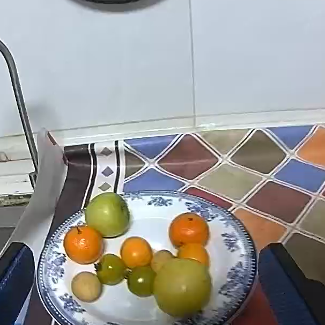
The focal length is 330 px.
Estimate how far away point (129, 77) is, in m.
0.457
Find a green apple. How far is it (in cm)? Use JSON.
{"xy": [107, 214], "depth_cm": 33.9}
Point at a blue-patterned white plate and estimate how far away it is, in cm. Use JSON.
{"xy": [236, 250], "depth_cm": 31.6}
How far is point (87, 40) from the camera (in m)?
0.427
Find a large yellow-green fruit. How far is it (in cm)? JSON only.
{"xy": [182, 286], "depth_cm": 24.9}
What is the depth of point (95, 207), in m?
0.342
